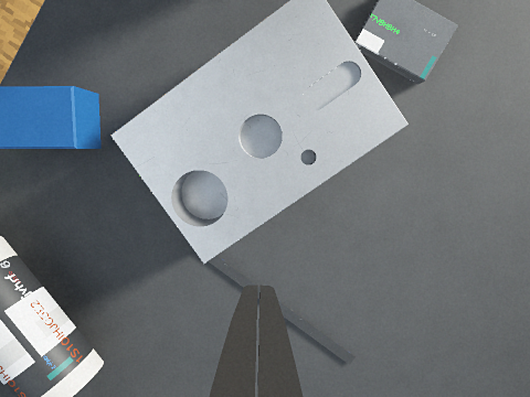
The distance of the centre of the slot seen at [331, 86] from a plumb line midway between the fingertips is 10 cm.
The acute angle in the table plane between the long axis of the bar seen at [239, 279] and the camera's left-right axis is 37°.
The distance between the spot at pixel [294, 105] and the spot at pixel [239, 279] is 16 cm.
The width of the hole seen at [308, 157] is 1 cm.
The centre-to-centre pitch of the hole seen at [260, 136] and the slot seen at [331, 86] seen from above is 5 cm.
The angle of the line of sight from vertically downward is 7°.
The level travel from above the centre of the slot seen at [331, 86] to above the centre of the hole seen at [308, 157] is 5 cm.
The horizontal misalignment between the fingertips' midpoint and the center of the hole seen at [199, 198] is 5 cm.
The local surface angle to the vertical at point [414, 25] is 90°.
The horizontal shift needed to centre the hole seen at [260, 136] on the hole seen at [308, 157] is 3 cm.
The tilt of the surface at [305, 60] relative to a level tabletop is 0°.
